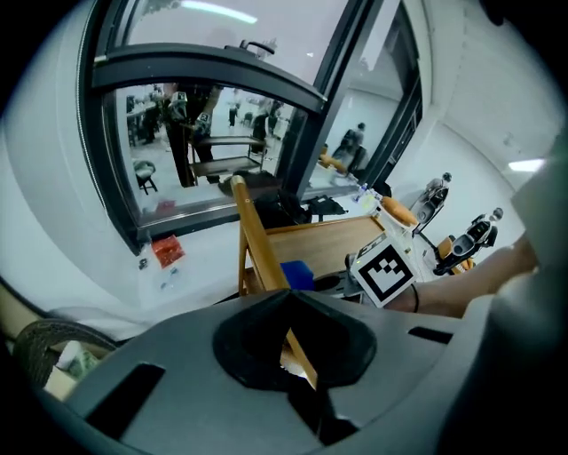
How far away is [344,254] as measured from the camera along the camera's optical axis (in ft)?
1.343

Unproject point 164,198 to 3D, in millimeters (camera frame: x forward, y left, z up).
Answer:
(653, 759, 167)

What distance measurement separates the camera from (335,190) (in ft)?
4.661

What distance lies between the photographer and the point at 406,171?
2051 millimetres

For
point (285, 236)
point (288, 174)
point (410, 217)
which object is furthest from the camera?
point (410, 217)

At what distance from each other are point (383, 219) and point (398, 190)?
1317 mm

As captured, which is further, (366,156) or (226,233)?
(366,156)

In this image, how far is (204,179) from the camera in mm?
915

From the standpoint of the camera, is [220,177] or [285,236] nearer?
[285,236]

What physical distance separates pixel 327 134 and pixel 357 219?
47.5 centimetres

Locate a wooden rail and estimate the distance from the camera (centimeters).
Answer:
[256,245], 16.8 centimeters

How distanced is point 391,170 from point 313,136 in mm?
2597

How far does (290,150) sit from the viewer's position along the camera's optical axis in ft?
2.499

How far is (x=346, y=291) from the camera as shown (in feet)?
0.533

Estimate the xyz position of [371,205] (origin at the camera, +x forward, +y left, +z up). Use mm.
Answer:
(1565, -1090, 258)

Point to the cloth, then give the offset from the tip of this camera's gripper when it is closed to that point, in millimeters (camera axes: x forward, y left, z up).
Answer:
(298, 274), offset (122, -13, -34)

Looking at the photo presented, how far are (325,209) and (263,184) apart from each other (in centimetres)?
52.0

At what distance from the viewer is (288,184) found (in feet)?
2.797

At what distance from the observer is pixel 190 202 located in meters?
0.694
